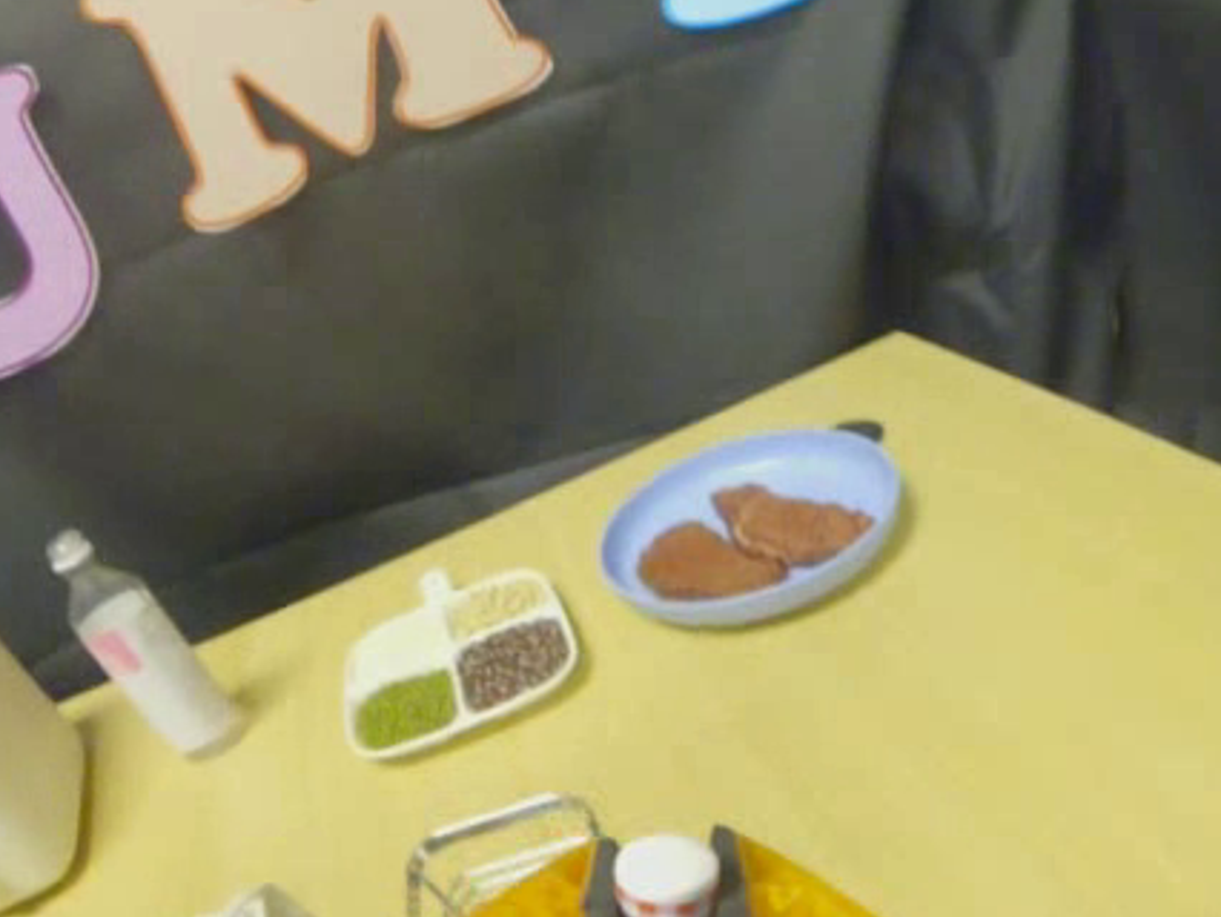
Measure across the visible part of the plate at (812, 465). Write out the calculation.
Real span ≈ 20.8 cm
Edge pixels: (608, 577), (902, 479)
Span in pixels = √((902 - 608)² + (577 - 479)²) = 310 px
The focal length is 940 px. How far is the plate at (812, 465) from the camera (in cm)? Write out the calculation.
Distance = focal length × real span / span in pixels = 940 × 20.8 / 310 = 63.1 cm
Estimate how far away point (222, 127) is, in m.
0.725
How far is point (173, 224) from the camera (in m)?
0.749
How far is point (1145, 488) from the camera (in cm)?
53.6
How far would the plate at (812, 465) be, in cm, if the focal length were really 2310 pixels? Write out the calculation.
Distance = focal length × real span / span in pixels = 2310 × 20.8 / 310 = 155.0 cm
